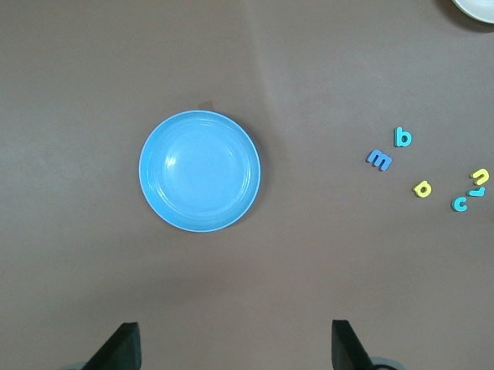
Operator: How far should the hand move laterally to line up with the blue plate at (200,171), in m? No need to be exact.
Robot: 0.09 m to the left
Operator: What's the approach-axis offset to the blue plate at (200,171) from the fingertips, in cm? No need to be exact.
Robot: around 39 cm
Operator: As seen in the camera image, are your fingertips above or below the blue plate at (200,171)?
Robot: below
